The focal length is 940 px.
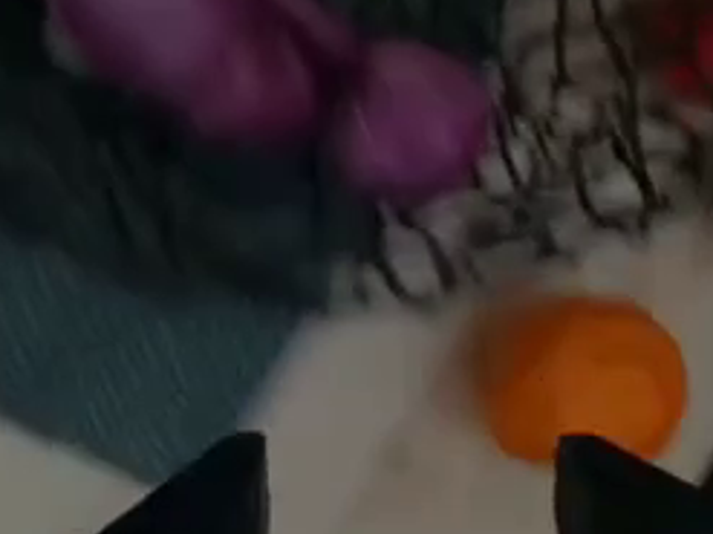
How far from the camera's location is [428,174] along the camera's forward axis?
0.858 feet

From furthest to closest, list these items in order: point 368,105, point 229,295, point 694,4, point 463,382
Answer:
1. point 463,382
2. point 229,295
3. point 694,4
4. point 368,105

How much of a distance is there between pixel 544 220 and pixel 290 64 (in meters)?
0.084

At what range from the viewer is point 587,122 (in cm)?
30.1

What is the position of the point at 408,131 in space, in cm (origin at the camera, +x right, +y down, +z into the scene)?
(1.4, -3.7, 25.8)

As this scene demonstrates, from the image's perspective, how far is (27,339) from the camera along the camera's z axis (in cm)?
30.6

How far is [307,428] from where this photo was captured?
1.148ft

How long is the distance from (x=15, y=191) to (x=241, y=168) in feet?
0.246

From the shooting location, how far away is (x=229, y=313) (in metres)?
0.331

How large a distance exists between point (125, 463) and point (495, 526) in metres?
0.159

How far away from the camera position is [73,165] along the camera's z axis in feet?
0.953

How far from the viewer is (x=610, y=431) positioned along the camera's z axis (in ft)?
1.059

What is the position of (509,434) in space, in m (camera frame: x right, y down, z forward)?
(0.055, 0.060, 0.334)

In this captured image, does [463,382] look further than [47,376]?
Yes

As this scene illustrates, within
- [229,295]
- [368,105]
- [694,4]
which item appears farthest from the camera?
[229,295]

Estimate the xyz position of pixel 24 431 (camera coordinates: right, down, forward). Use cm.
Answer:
(-11.2, 5.6, 31.0)

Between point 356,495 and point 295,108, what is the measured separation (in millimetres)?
164

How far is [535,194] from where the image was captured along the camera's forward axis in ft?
0.926

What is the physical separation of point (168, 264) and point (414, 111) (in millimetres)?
109

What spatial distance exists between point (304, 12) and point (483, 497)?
22.0 cm

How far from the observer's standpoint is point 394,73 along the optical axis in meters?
0.260

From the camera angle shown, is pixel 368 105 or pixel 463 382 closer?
pixel 368 105

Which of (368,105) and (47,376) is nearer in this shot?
(368,105)
